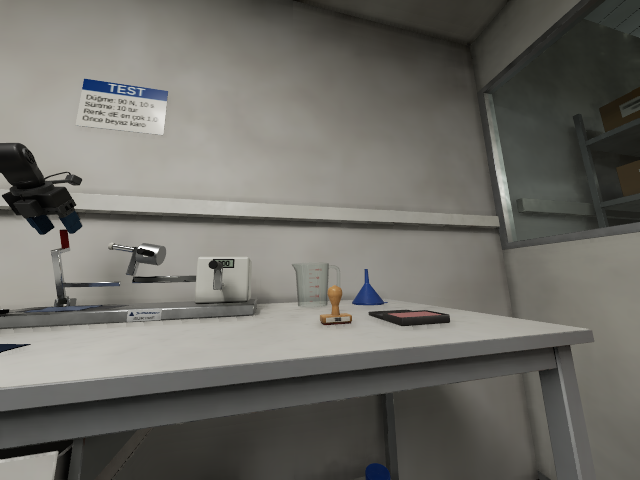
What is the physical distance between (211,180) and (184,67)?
54.6cm

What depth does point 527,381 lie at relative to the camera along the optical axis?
3.668ft

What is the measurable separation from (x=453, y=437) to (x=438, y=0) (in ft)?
7.177

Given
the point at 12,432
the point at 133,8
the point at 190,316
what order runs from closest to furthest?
the point at 12,432
the point at 190,316
the point at 133,8

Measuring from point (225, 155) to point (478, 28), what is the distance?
5.558ft

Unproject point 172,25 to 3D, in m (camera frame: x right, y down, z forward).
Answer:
(-0.675, -0.982, 1.040)

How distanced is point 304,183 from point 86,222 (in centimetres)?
83.8

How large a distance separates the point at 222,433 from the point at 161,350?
76.1 centimetres

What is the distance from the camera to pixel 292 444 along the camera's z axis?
0.859 m

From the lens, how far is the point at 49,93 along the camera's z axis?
87.8cm

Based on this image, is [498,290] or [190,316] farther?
[498,290]

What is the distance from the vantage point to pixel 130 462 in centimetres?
74.5

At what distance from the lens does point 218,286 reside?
0.567 meters

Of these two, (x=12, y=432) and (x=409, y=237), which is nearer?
(x=12, y=432)

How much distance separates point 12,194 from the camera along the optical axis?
528mm

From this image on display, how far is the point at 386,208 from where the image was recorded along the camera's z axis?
3.706 feet

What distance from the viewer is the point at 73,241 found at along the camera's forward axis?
2.669ft

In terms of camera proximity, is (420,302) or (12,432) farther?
(420,302)

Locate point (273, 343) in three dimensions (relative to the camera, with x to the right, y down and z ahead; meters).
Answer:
(-0.067, 0.149, 0.327)

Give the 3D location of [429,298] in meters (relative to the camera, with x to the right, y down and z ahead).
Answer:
(0.529, 0.282, 1.097)

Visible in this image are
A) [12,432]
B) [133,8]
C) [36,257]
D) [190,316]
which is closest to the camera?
[12,432]

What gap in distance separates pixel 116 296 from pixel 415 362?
3.280ft

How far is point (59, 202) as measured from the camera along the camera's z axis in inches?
22.14
